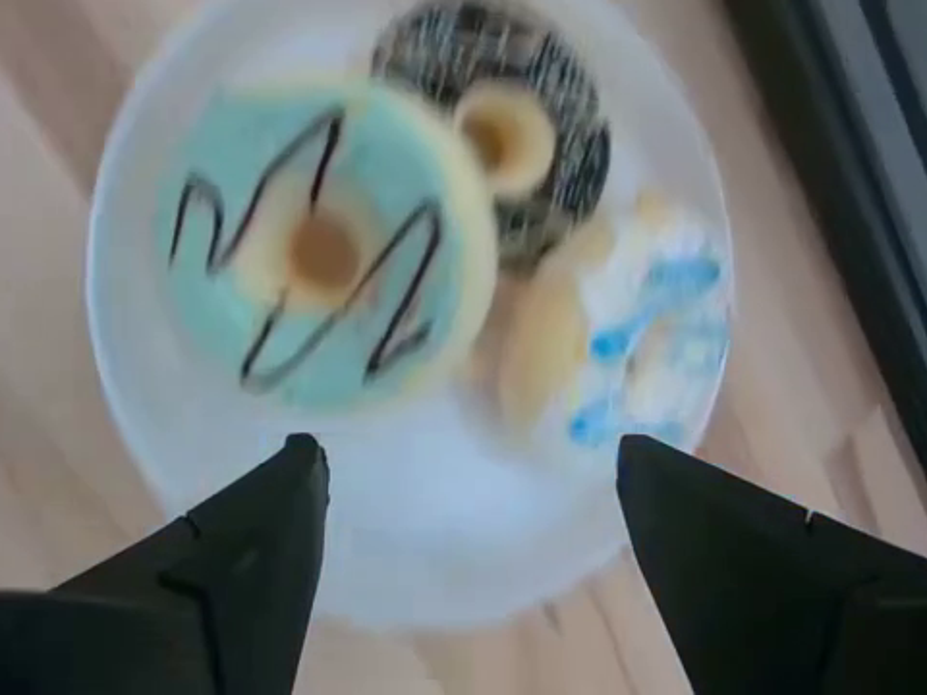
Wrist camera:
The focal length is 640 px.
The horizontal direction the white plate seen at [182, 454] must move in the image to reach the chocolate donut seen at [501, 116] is right.
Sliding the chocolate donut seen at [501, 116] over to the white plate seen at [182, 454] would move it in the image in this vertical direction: down.
